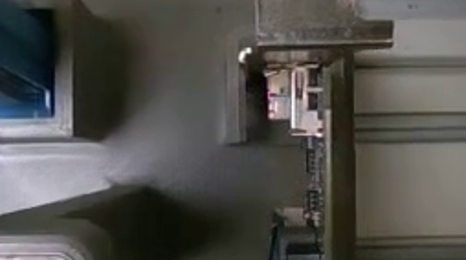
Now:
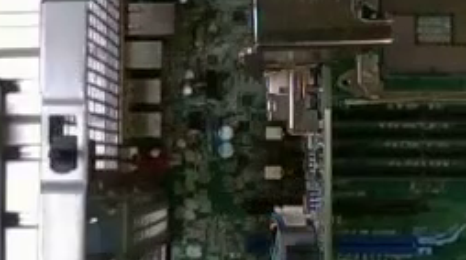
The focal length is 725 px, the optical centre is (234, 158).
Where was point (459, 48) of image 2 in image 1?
out of view
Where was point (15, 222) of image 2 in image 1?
out of view
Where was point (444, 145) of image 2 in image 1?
out of view
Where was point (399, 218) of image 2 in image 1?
out of view
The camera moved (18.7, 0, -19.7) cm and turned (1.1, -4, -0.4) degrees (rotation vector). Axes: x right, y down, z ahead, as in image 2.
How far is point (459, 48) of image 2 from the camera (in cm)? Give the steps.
Match in image 1: out of view, so can't triangulate
Depth: about 38.5 cm
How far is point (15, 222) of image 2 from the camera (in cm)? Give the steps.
Match in image 1: out of view, so can't triangulate
Depth: about 41.7 cm
